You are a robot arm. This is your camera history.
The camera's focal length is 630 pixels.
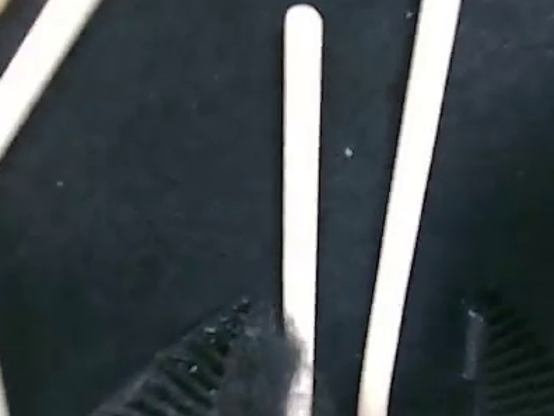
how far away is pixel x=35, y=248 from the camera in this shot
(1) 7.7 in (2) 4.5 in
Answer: (2)
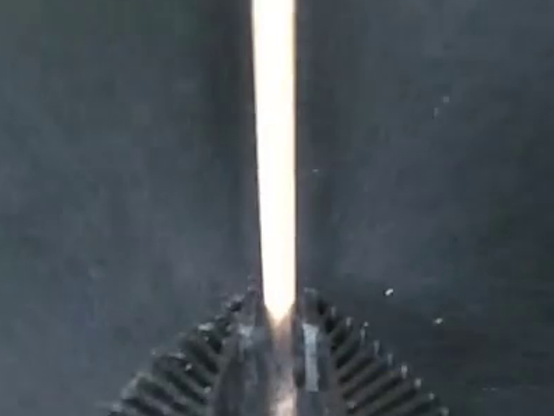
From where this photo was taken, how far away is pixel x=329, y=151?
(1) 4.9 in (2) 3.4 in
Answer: (1)
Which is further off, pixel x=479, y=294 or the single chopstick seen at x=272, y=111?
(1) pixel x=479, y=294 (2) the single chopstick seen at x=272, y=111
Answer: (1)
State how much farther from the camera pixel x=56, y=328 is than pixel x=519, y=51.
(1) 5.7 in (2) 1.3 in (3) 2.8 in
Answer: (2)
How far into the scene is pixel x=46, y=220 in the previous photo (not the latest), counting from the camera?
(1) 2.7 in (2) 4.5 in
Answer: (2)
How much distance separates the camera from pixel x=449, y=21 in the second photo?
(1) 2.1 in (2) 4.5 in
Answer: (2)
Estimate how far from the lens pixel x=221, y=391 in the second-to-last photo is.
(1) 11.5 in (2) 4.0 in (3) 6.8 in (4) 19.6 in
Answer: (2)
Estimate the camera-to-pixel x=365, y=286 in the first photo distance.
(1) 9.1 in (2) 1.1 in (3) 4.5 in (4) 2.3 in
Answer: (3)
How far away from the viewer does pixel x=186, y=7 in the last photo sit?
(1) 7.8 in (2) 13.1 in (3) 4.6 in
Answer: (3)
